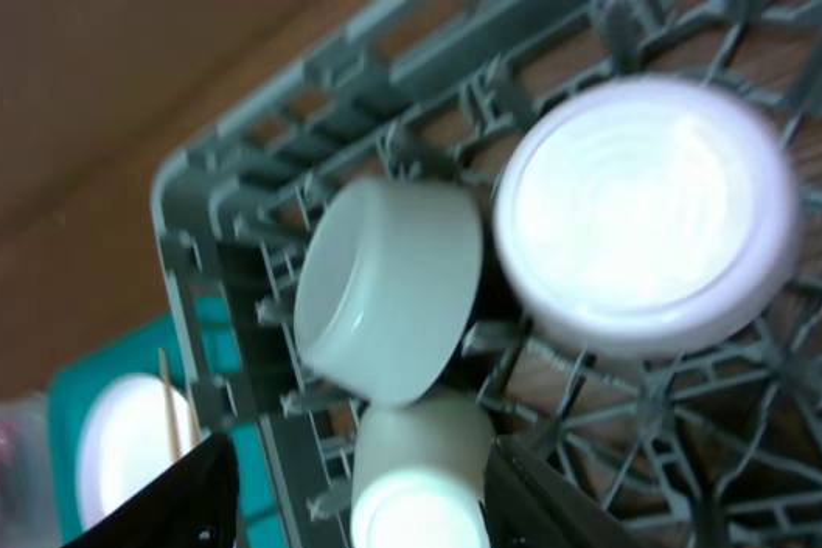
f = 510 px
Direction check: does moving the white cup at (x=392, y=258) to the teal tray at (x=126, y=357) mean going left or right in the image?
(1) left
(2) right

(1) left

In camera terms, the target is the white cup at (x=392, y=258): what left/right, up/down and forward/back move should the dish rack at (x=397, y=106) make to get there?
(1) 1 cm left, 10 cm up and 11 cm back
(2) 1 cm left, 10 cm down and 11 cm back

(2) 1 cm left, 10 cm down and 11 cm back

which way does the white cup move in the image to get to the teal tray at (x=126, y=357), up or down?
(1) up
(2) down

(2) down

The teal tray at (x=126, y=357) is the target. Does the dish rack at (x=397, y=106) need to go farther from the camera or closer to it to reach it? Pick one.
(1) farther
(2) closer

(1) farther

